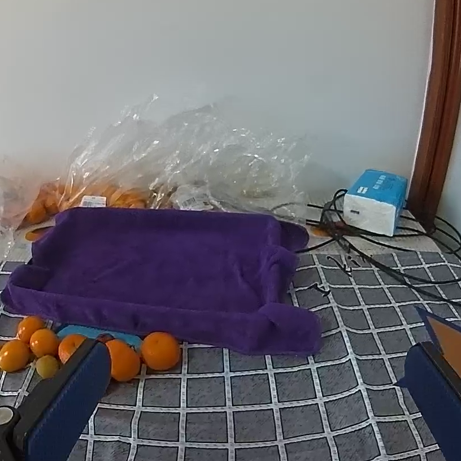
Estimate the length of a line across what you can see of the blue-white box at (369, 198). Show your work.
Physical span ≈ 9.2 cm
Edges: (347, 191), (402, 209)
Apparent span = sqrt((402 - 347)^2 + (209 - 191)^2) = 58 px
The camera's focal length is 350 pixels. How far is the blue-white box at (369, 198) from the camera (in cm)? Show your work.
Distance = focal length * physical span / apparent span = 350 * 9.2 / 58 = 55.5 cm
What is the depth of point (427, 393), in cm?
8.9
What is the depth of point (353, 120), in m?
0.614
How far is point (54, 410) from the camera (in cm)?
6.9
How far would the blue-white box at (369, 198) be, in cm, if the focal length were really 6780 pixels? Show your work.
Distance = focal length * physical span / apparent span = 6780 * 9.2 / 58 = 1075.4 cm
